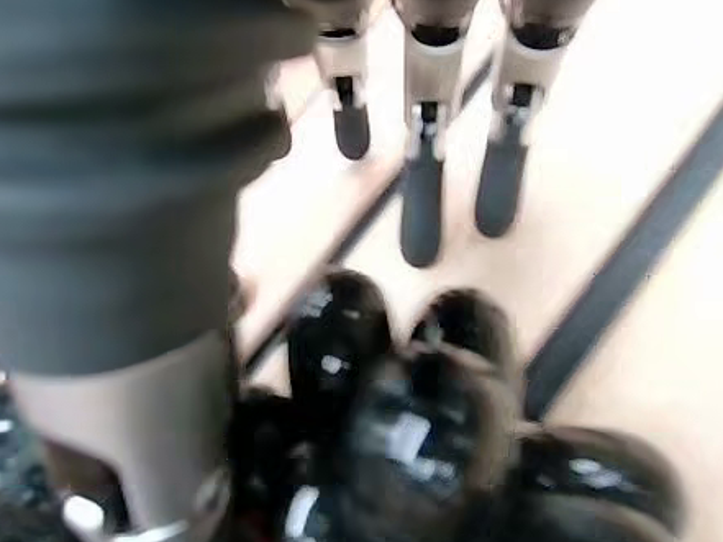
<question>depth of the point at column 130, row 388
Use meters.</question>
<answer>Roughly 0.066 meters.</answer>
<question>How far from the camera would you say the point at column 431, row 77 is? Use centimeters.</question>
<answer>Roughly 14.2 centimeters.</answer>
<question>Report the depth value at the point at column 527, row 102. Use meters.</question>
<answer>It's roughly 0.141 meters from the lens.</answer>
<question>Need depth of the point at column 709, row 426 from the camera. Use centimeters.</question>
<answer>It's roughly 14.0 centimeters from the lens.</answer>
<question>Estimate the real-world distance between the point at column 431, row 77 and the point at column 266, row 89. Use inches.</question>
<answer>Approximately 3.6 inches.</answer>
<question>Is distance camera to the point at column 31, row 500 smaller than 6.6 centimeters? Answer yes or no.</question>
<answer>no</answer>
